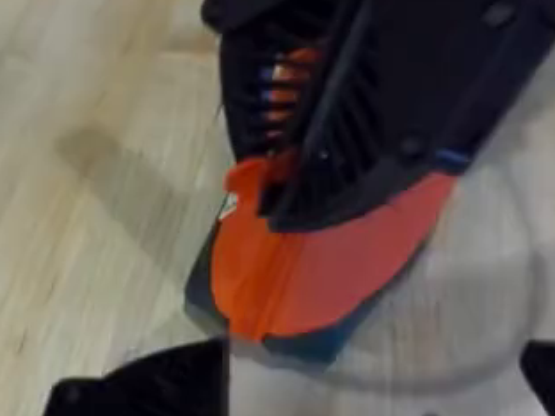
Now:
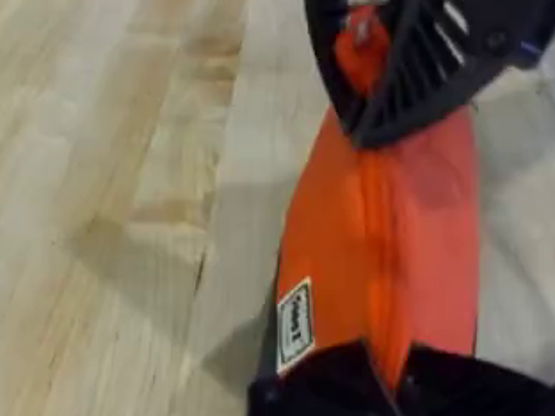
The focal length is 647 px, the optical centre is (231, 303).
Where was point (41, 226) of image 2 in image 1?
[80, 46]
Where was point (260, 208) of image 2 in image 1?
hidden
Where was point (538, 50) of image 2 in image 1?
moved
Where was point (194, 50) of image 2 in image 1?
out of view
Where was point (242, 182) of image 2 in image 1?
hidden
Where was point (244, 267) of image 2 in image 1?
hidden
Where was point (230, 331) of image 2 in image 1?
hidden
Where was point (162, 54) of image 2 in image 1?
out of view
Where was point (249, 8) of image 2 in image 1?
out of view
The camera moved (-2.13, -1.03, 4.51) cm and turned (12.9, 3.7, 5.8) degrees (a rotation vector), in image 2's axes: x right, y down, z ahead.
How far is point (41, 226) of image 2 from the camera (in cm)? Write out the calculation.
Same point in image 1: (80, 46)
Lens distortion: small
Without the rotation = (80, 46) rotated by (-12.9, -3.7, -5.8) degrees = (28, 218)
Shift in x = 28 − 41 = -13 px
Pixels from centre = 28 − 231 = -203 px
Depth = (focal length × move right − pixels from centre × move ahead) ÷ shift = (647 × (-2.13) − (-203) × 4.51) ÷ (-13) = (-1378.11 − (-915.53)) ÷ (-13) = -462.58 ÷ (-13) = 35.6 cm
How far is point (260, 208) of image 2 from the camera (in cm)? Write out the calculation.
Same point in image 1: hidden, so can't triangulate
Depth ≈ 37.7 cm
